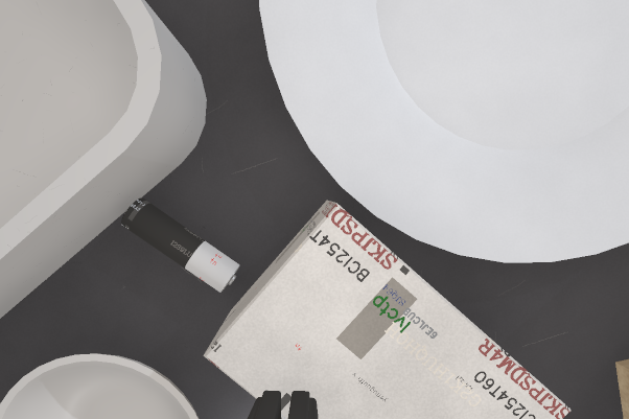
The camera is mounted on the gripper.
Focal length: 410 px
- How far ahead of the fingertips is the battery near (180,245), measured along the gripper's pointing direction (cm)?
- Around 4.2 cm to go.
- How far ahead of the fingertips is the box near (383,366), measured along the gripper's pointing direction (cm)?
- Around 0.7 cm to go.
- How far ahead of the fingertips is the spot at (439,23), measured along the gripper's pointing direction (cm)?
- Around 5.2 cm to go.
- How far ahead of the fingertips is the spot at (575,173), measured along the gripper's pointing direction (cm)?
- Around 5.2 cm to go.
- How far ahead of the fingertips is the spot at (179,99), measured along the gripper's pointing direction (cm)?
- Around 1.6 cm to go.
